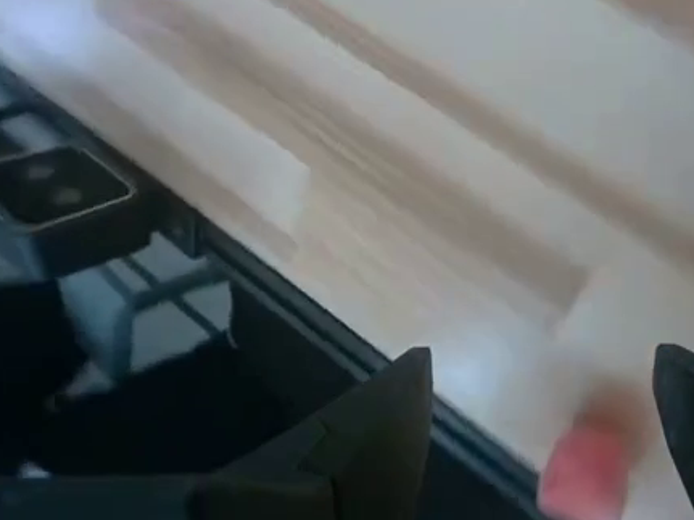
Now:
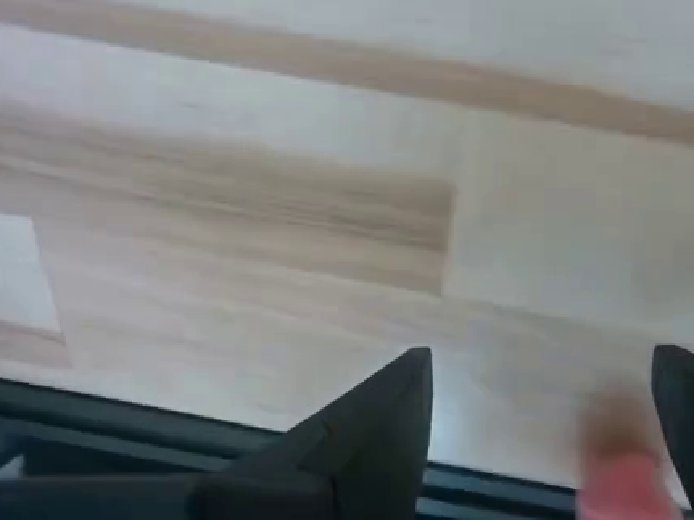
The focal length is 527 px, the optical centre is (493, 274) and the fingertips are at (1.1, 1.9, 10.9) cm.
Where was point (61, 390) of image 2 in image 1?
[278, 273]
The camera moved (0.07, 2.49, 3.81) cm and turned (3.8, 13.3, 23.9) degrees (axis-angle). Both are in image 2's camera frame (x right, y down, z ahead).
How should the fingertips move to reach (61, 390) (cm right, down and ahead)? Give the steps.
In image 1: (278, 273)
Lens distortion: small
Without the rotation = (278, 273) rotated by (-3.8, -13.3, -23.9) degrees = (148, 437)
Disparity in x = 148 - 61 = 87 px
Pixels from centre = 148 - 493 = -345 px
Depth = (focal length * move right - pixels from centre * move ahead) / disparity = (527 * 0.07 - (-345) * 3.81) / 87 = (36.89 - (-1314.45)) / 87 = 1351.34 / 87 = 15.5 cm
Right of the camera ≈ -12.9 cm
Down from the camera ≈ 3.5 cm
From the fingertips = (right, down, depth) - fingertips = (-12.9, 3.5, 15.5) - (1.1, 1.9, 10.9) = (-14.0, 1.6, 4.6) cm
Would closing now pinch that exact spot? no
